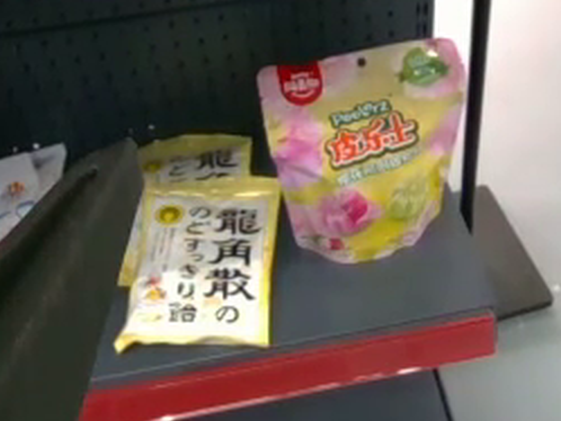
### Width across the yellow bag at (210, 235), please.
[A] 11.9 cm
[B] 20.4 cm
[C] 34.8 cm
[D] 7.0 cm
A

